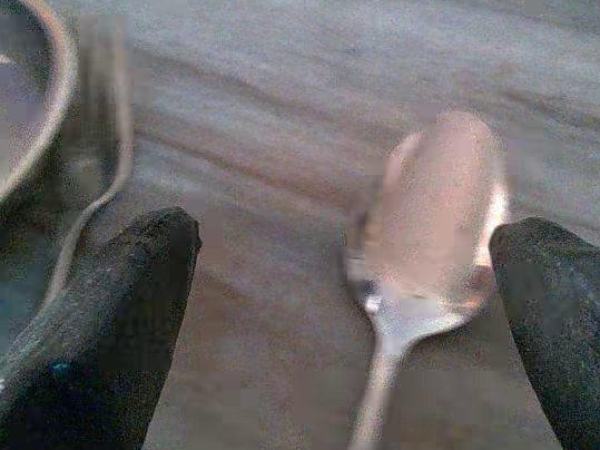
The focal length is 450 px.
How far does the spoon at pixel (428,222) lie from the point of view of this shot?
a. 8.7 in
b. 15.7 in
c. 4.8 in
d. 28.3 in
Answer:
c. 4.8 in
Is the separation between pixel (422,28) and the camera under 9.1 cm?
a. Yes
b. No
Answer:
b. No
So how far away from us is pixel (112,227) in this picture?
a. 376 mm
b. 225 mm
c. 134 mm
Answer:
c. 134 mm
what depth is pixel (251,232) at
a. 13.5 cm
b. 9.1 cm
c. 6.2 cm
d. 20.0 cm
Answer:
a. 13.5 cm
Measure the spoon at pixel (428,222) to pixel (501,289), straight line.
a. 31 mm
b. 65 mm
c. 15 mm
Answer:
a. 31 mm
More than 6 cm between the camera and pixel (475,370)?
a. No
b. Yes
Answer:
b. Yes
